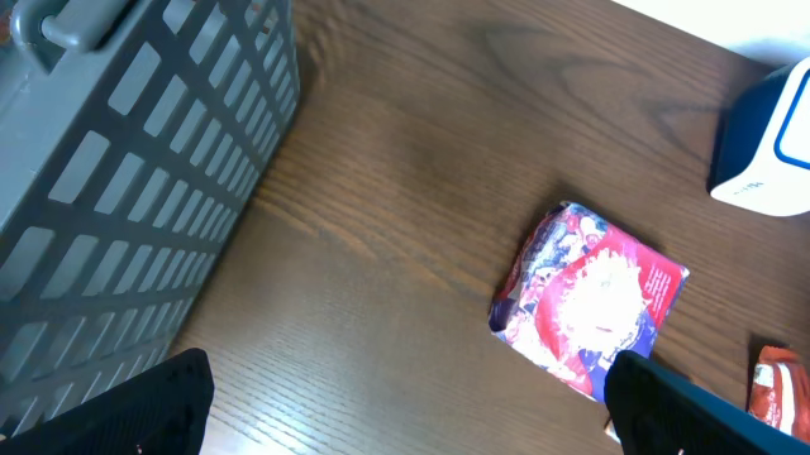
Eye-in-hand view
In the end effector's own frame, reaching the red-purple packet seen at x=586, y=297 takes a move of 14 centimetres right, 12 centimetres down and 19 centimetres forward.
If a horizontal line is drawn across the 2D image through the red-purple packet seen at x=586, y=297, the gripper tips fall below it.
